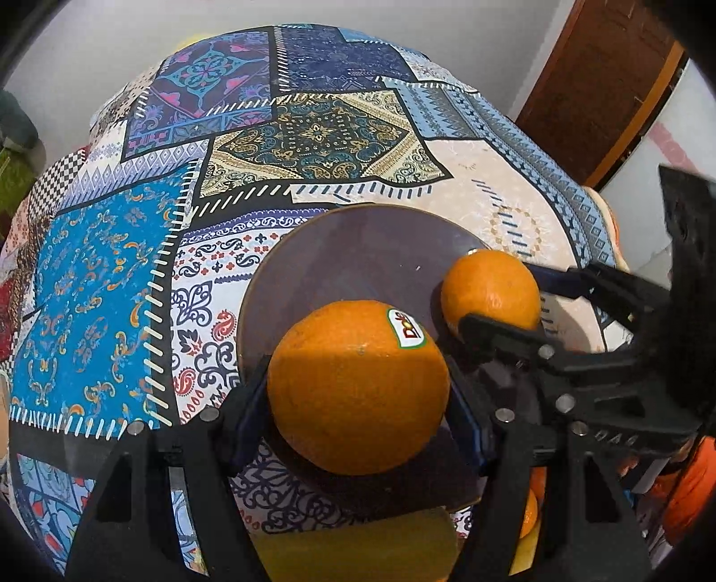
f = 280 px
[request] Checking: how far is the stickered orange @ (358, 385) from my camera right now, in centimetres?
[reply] 7.8 centimetres
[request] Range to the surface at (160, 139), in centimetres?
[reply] 22.6 centimetres
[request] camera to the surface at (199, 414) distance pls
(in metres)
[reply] 0.069 metres
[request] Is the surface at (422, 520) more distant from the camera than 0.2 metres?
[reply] No
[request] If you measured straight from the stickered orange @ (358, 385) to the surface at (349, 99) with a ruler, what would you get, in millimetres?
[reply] 342 millimetres
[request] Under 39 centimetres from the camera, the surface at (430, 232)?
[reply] Yes
